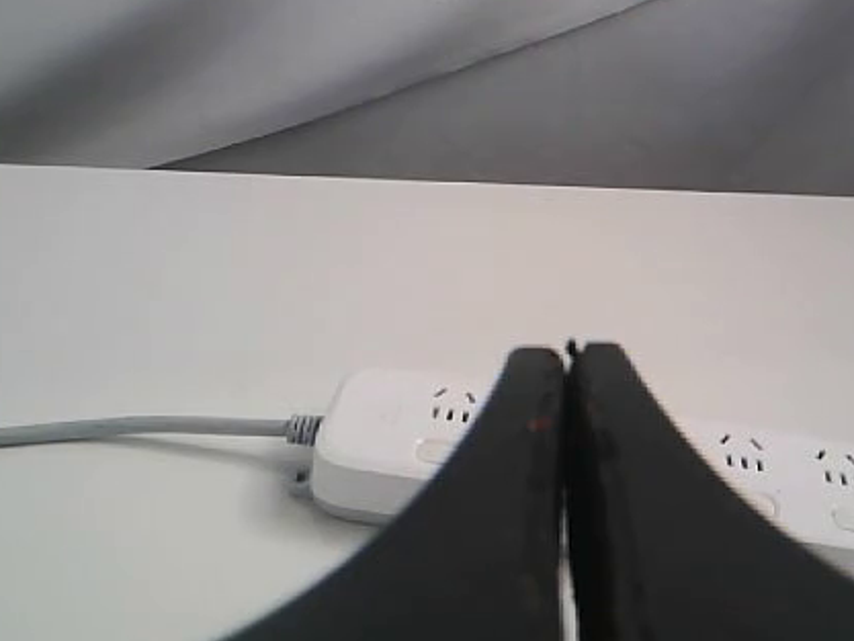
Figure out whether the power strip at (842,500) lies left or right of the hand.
Looks like right.
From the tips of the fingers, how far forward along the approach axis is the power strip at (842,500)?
0.236 meters forward.
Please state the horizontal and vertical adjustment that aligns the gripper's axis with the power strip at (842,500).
The gripper should go 0.113 meters right and 0.188 meters down.
